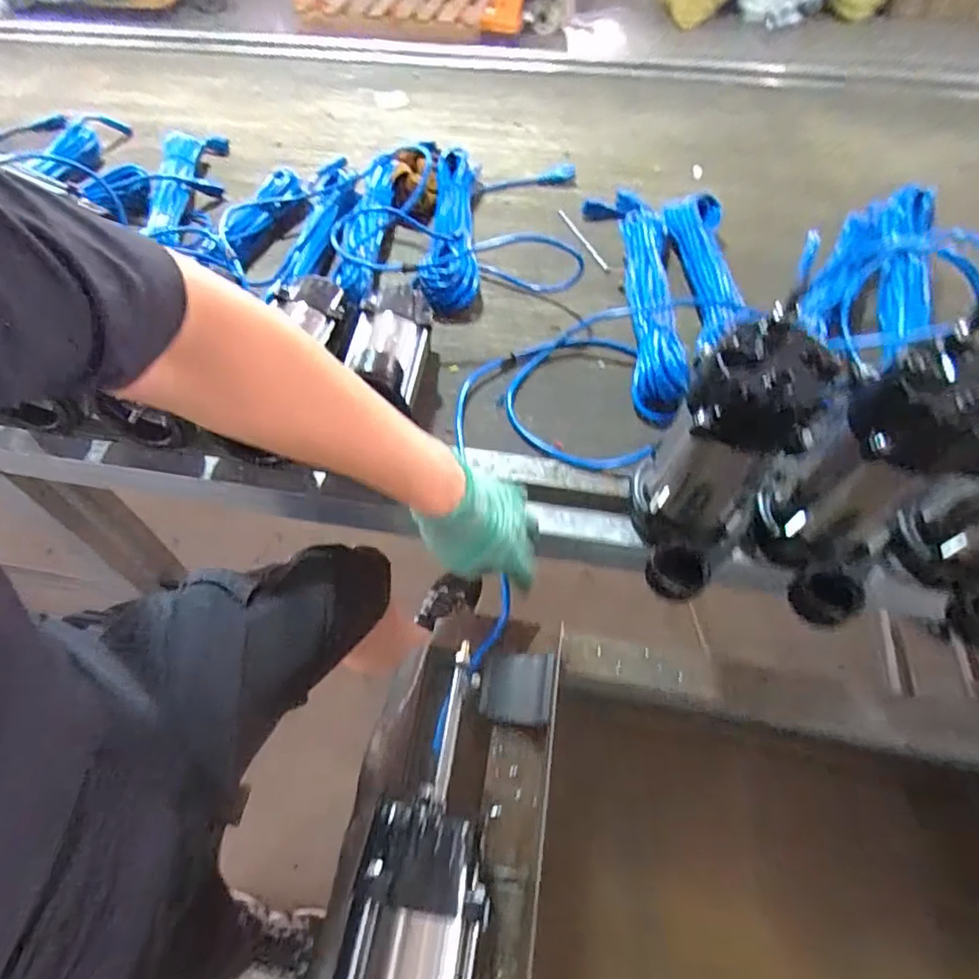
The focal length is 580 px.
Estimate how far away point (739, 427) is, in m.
0.46
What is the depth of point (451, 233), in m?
0.86
